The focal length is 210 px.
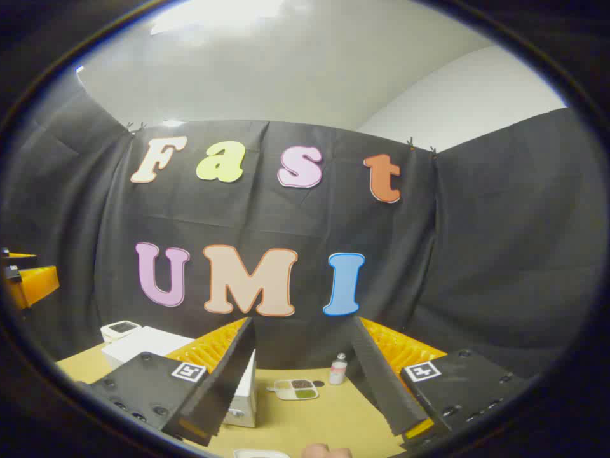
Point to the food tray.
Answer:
[296, 388]

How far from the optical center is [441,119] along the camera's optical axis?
0.92m

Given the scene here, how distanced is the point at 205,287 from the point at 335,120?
231.3cm

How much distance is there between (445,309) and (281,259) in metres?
0.74

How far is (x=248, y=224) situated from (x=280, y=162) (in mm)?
334

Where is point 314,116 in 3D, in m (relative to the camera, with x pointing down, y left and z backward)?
(-1.488, -0.112, -2.047)

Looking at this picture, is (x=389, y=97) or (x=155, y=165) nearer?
(x=155, y=165)

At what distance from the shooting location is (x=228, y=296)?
0.72m

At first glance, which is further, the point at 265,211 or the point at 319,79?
the point at 319,79

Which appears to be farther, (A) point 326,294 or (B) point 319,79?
(B) point 319,79

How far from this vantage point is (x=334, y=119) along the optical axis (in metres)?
2.05

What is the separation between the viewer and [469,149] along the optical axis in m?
0.68

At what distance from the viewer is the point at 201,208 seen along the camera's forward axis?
2.485 feet

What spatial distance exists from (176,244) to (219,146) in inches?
20.71

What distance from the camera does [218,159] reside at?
796 mm

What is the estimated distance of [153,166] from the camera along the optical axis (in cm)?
74.0

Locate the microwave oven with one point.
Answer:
(143,346)

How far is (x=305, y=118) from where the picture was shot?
6.882 ft

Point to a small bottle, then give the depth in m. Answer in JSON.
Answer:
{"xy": [337, 368], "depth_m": 0.605}

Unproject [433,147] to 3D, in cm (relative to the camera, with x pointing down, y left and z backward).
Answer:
(-58.9, -80.3, -100.0)
